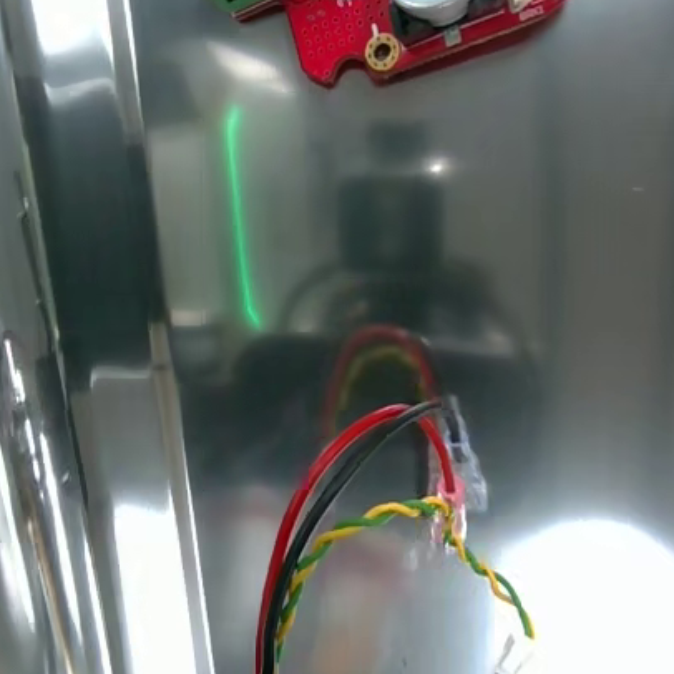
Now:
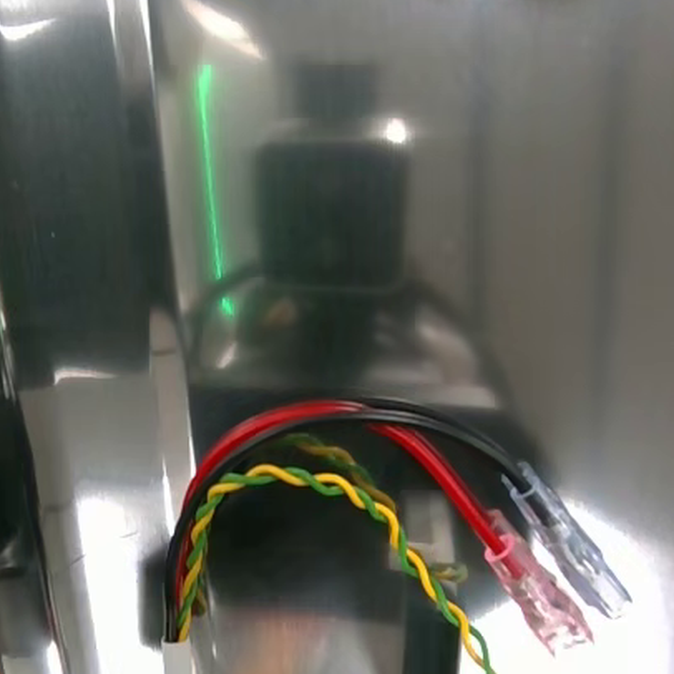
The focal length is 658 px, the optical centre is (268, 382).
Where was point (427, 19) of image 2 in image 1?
[313, 110]
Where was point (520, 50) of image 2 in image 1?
[372, 128]
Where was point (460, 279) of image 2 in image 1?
[345, 275]
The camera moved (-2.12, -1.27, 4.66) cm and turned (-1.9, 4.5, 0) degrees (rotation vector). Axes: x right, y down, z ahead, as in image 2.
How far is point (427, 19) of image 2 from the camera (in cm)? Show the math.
In image 1: (313, 110)
Lens distortion: small
Corrected for the turn = (313, 110) rotated by (1.9, -4.5, 0) degrees = (262, 85)
Shift in x = 262 − 427 = -165 px
Pixels from centre = 262 − 268 = -6 px
Depth = (focal length × move right − pixels from centre × move ahead) / shift = (658 × (-2.12) − (-6) × 4.66) / (-165) = (-1394.96 − (-27.96)) / (-165) = -1367 / (-165) = 8.3 cm
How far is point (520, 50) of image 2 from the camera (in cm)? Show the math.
In image 1: (372, 128)
Lens distortion: small
Corrected for the turn = (372, 128) rotated by (1.9, -4.5, 0) degrees = (321, 105)
Shift in x = 321 − 520 = -199 px
Pixels from centre = 321 − 268 = 53 px
Depth = (focal length × move right − pixels from centre × move ahead) / shift = (658 × (-2.12) − 53 × 4.66) / (-199) = (-1394.96 − 246.98) / (-199) = -1641.94 / (-199) = 8.3 cm
